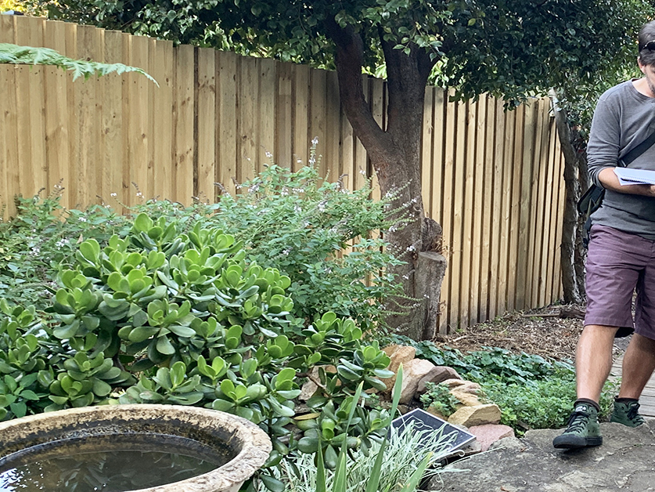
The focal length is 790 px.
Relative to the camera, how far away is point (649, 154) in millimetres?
3321

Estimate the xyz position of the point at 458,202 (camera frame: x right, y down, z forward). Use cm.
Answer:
(110, -37, 679)

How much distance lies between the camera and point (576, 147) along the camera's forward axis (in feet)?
26.7

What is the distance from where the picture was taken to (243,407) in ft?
6.50

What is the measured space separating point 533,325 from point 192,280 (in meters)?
5.67

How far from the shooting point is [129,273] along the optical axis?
82.0 inches

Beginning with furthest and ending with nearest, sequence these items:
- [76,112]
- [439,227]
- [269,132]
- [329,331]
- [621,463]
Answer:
[439,227] → [269,132] → [76,112] → [621,463] → [329,331]

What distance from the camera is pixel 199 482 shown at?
55.4 inches

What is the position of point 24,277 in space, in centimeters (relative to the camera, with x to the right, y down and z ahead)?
(-123, 13, 316)

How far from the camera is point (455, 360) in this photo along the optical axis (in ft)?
16.9

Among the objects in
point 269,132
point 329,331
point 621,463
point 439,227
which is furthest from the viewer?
point 439,227

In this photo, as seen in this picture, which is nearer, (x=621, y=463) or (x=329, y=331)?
(x=329, y=331)

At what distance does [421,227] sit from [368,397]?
3.48m

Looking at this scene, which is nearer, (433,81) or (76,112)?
(76,112)

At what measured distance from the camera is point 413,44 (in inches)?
217

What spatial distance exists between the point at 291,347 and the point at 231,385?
1.04ft

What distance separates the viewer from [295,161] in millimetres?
5282

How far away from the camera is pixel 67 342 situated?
2.20m

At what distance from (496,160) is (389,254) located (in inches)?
110

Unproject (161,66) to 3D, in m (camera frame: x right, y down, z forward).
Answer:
(-0.90, -0.97, 4.26)

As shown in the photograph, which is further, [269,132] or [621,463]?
[269,132]

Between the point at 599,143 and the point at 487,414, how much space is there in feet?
4.21

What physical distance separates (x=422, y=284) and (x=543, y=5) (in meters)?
2.09
